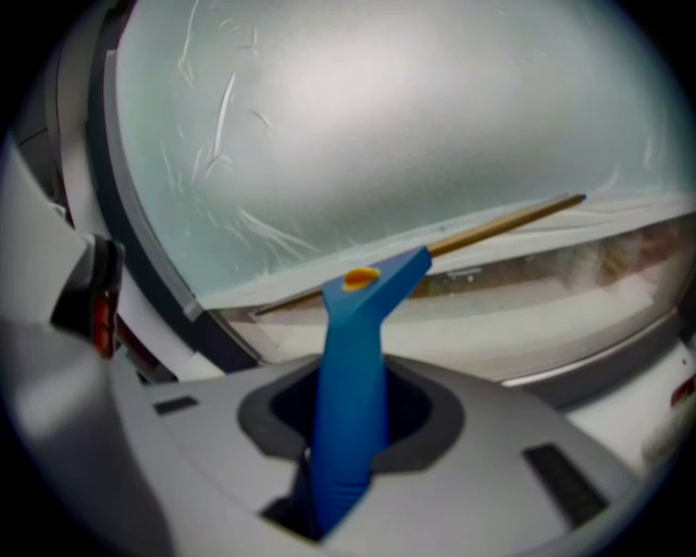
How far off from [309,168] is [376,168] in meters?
0.06

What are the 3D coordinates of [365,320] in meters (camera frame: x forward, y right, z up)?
(0.089, 0.009, -0.026)

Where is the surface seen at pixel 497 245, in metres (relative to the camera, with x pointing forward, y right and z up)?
(0.107, 0.123, 0.024)

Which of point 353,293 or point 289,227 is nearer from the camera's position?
point 353,293

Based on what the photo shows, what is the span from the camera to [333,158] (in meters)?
0.11

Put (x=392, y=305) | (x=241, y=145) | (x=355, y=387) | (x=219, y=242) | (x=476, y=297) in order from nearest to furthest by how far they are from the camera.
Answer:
1. (x=355, y=387)
2. (x=392, y=305)
3. (x=241, y=145)
4. (x=219, y=242)
5. (x=476, y=297)

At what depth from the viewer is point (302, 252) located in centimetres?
17.6

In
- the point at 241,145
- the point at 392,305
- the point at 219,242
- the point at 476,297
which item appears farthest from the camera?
the point at 476,297

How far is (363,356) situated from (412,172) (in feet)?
0.41

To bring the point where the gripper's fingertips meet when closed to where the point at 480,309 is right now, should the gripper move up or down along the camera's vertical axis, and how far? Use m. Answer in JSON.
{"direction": "down", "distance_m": 0.060}

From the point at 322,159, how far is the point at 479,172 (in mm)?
118

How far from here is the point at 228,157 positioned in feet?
0.42

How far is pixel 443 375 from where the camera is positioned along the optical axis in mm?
64

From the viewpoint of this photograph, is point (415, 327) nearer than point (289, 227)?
No

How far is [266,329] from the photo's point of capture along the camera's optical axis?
2.147 ft

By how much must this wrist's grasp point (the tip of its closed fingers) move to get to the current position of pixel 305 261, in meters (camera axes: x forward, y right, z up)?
(0.076, -0.043, 0.067)

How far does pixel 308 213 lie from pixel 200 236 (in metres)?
0.23

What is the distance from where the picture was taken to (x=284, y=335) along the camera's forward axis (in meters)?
0.71

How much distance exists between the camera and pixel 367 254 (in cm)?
15.3

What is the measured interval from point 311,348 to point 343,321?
0.58 meters

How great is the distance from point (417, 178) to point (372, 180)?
0.03 metres

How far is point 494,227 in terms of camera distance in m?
0.10

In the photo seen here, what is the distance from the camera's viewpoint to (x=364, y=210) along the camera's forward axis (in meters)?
0.13

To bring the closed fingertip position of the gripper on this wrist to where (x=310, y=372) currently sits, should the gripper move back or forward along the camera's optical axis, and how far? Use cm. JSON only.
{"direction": "back", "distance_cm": 3.0}

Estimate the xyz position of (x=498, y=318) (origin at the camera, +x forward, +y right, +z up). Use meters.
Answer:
(0.378, 0.445, -0.132)

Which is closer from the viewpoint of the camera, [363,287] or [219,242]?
[363,287]

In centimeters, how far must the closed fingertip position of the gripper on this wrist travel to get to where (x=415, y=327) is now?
47.0
